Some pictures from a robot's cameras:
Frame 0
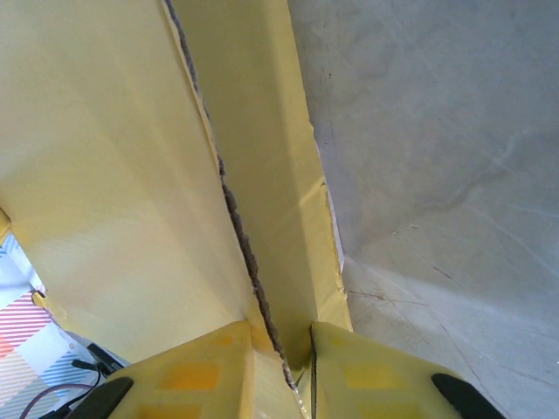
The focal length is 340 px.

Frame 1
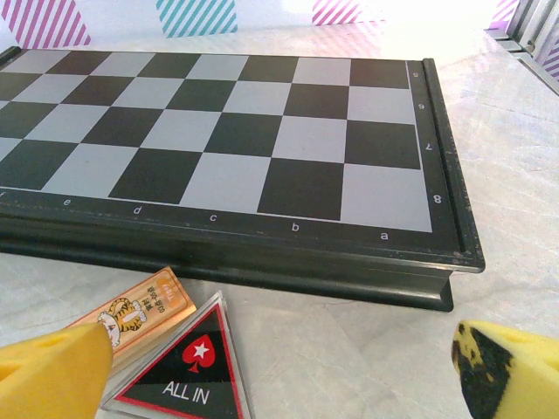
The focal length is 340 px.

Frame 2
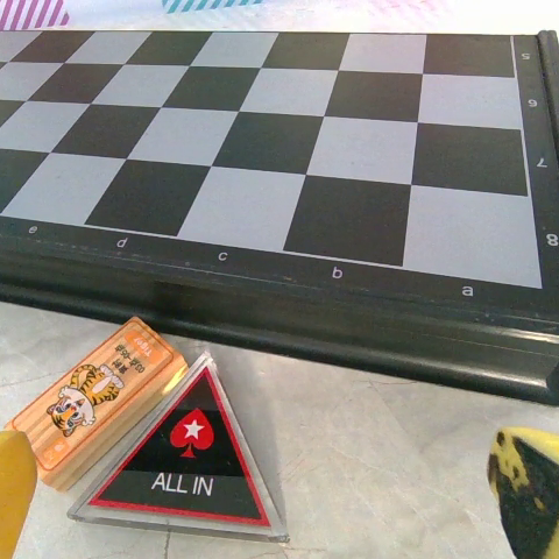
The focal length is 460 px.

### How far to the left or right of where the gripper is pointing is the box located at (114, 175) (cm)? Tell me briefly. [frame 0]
6.0 centimeters left, approximately.

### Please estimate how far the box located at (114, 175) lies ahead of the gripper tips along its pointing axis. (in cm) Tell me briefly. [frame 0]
Approximately 4.8 centimeters.

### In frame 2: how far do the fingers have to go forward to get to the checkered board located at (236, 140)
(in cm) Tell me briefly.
Estimated 13.7 centimeters.

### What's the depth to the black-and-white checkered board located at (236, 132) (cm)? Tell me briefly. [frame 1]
Roughly 20.6 centimeters from the viewpoint.

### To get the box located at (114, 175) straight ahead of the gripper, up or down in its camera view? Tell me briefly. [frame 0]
Up, in the camera frame.

